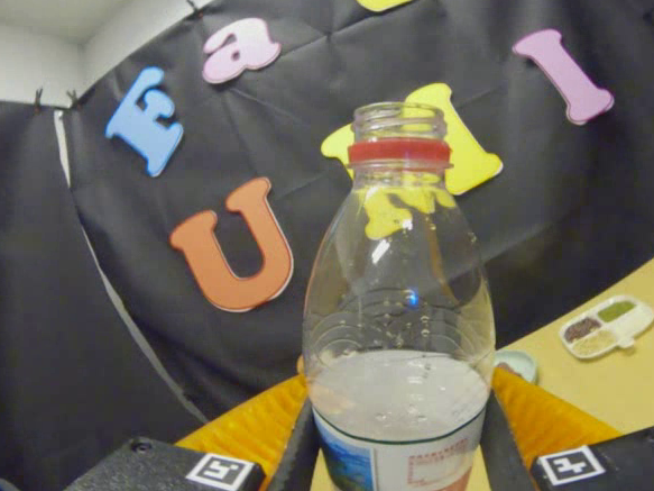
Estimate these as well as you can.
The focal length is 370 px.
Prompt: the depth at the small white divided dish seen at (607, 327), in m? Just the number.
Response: 0.477

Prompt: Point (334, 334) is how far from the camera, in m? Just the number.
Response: 0.095

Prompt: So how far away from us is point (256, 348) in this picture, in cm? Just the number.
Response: 87.8

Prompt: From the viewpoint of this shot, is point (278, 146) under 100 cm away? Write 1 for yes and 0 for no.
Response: 1

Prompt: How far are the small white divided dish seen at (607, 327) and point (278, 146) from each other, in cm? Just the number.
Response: 83.1

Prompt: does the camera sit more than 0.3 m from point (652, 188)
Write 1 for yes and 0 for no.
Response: 1

